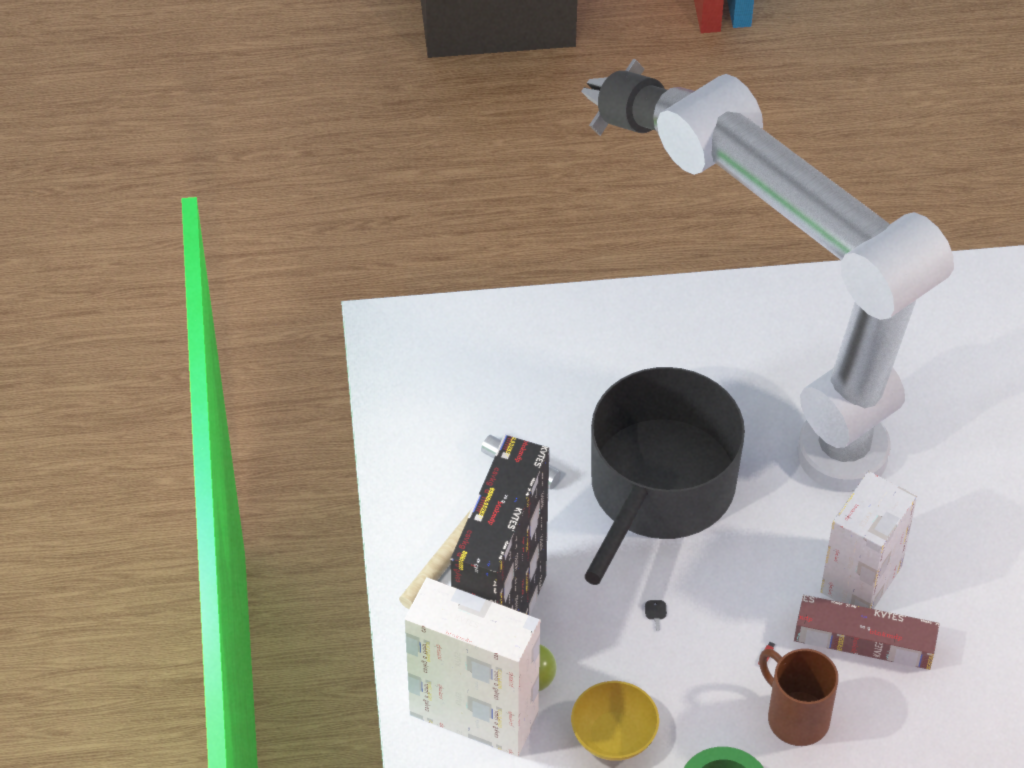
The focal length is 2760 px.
**Question:** depth from camera for pixel [383, 542]
(in feet) Tell me briefly.
**Answer:** Somewhere near 11.9 feet.

**Question:** how far between pixel [477, 688] and the box at pixel [868, 542]
(in feet) Tell me briefly.
**Answer:** Roughly 1.7 feet in a straight line.

**Question:** Give me the range from the camera to pixel [477, 688]. (in feet) Tell me briefly.
**Answer:** 11.0 feet or so.

**Question:** The box at pixel [868, 542] — depth, in feet? Answer in a sentence.
**Answer:** It's roughly 11.3 feet from the lens.

**Question:** Find the distance between the bowl at pixel [615, 720] and the camera. (in feet) Tell me briefly.
**Answer:** Maybe 11.4 feet.

**Question:** i need the depth for pixel [689, 507]
(in feet) Tell me briefly.
**Answer:** 11.7 feet or so.

